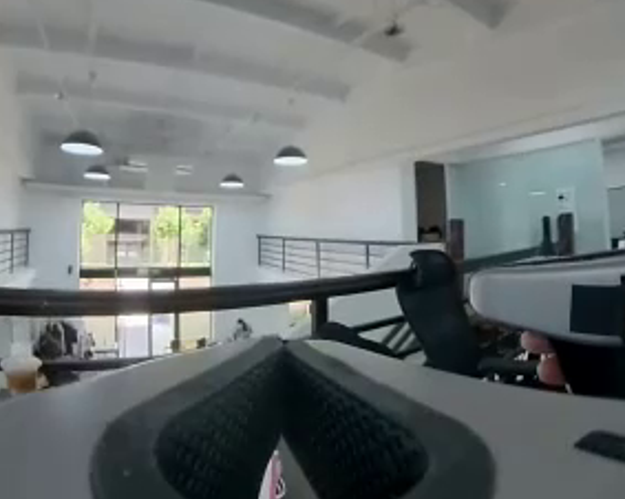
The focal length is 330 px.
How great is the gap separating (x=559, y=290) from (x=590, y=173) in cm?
599.4

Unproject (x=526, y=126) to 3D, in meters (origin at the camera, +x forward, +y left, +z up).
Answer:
(3.321, -2.474, 1.285)

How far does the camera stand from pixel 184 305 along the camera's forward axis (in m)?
1.07

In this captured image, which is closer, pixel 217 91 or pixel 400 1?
pixel 400 1

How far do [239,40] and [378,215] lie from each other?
136.74 inches

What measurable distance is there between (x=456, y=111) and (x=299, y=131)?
3.58m

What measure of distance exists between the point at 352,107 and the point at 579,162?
3.88 metres

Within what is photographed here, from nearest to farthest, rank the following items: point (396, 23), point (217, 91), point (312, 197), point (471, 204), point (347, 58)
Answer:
point (396, 23) < point (347, 58) < point (217, 91) < point (471, 204) < point (312, 197)

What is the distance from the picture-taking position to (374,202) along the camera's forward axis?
217.36 inches

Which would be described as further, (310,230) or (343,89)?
(310,230)

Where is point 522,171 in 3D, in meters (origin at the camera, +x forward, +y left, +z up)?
(5.177, -3.612, 1.200)

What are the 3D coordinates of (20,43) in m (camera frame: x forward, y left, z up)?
(2.846, 3.812, 2.519)

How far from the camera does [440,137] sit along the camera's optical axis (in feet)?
14.04

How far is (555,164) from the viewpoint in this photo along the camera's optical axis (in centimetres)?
472.9

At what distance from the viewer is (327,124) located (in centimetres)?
606.9

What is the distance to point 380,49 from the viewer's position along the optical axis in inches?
162.67

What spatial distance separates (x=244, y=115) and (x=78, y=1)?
3574 millimetres

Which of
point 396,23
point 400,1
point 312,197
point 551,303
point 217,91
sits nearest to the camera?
point 551,303

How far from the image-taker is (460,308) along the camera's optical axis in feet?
5.28

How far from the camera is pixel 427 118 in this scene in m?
4.40

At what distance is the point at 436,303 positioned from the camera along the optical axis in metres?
1.51

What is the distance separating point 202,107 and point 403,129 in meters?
3.56

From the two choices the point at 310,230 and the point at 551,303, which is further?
the point at 310,230
